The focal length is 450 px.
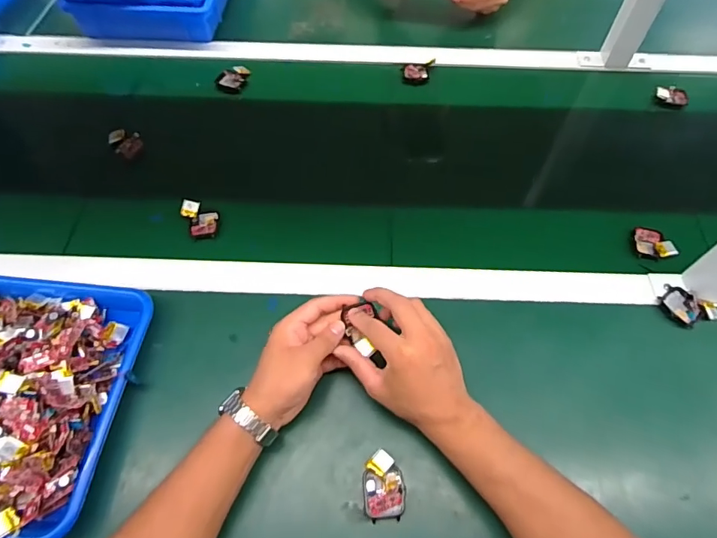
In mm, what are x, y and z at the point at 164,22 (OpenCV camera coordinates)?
(-313, -399, 742)

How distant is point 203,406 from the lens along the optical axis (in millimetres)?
486

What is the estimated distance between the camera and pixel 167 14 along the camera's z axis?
0.731 meters

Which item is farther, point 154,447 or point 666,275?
point 666,275

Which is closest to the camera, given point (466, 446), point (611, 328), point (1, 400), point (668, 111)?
point (466, 446)

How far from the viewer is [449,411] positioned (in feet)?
1.315

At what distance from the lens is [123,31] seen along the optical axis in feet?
2.500

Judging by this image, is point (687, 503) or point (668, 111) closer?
point (687, 503)

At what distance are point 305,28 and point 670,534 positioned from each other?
0.842 meters

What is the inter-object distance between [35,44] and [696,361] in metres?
1.052

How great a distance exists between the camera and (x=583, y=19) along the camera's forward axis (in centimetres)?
86.0

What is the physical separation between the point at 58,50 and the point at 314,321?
2.289 ft

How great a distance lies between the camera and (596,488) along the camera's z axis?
16.76 inches

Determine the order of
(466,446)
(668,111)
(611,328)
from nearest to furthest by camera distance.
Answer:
(466,446) < (611,328) < (668,111)

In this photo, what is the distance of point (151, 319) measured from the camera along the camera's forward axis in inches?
19.74

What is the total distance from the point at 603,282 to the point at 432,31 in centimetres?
56.1

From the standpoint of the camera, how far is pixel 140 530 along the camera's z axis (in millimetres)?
372

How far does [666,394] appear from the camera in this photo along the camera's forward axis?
460 millimetres

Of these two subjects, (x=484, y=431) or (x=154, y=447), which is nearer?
(x=484, y=431)

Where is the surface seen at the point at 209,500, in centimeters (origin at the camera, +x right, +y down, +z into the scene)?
(-12.5, 19.5, 38.7)

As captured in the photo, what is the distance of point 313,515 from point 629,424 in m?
0.328

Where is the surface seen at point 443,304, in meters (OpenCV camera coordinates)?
(0.098, 0.041, 0.516)

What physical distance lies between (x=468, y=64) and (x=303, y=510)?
2.227 feet
